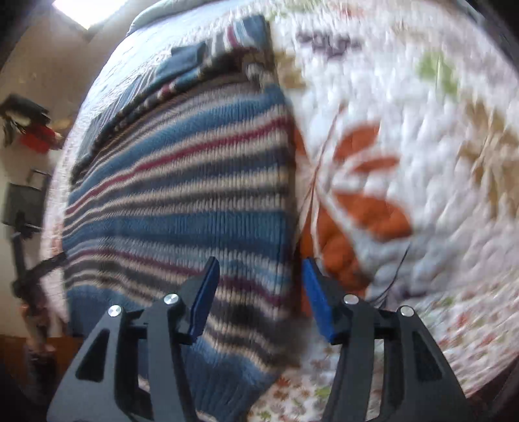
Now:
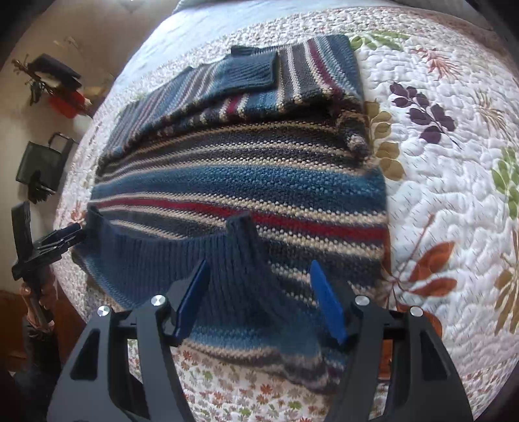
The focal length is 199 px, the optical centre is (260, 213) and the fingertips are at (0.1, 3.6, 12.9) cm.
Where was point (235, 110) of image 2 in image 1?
[168, 89]
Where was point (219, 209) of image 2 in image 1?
[159, 161]
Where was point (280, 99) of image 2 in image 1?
[199, 68]
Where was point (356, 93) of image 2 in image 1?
[255, 44]
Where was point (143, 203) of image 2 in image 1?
[105, 187]
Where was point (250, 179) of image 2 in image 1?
[178, 130]
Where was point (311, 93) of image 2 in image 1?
[218, 54]
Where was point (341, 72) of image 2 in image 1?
[247, 35]
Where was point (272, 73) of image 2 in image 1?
[197, 55]
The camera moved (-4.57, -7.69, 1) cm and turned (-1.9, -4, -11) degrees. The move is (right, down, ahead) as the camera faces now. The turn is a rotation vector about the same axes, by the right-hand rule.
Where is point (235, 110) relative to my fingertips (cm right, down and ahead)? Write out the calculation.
In image 1: (168, 89)
Lens distortion: too large to triangulate
Depth by eye ≈ 19.0 cm
Right of the camera ≈ -2.7 cm
Down from the camera ≈ -10.9 cm
Offset = (right, down, depth) - fingertips = (-2.7, -10.9, 19.0) - (0.1, 3.6, 12.9) = (-2.8, -14.5, 6.1) cm
Would closing now pinch that exact spot? no
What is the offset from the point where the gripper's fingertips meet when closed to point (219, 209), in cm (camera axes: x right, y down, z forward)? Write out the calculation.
In image 1: (159, 161)
Lens distortion: too large to triangulate
Depth by eye ≈ 18.2 cm
Right of the camera = (x - centre x) × depth / focal length = (219 - 260) × 18.2 / 199 = -3.7 cm
Down from the camera = (y - centre y) × depth / focal length = (209 - 213) × 18.2 / 199 = -0.4 cm
Offset = (right, down, depth) - fingertips = (-3.7, -0.4, 18.2) - (0.1, 3.6, 12.9) = (-3.8, -4.0, 5.3) cm
Would closing now pinch that exact spot? no
